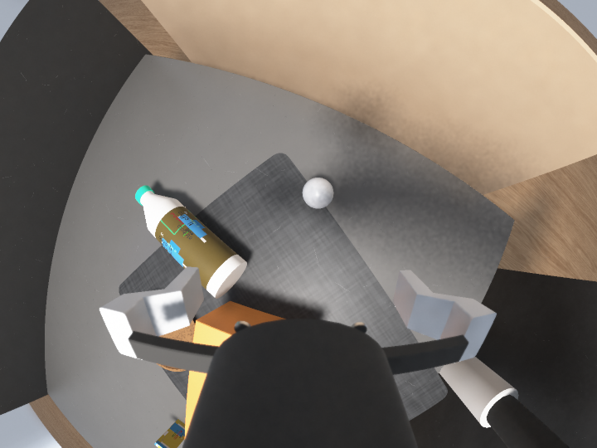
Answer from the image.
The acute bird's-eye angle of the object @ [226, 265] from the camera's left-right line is 38°.
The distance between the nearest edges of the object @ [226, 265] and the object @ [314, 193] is 107 mm.
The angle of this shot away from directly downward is 8°.
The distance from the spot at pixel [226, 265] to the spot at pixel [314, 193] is 135 mm.
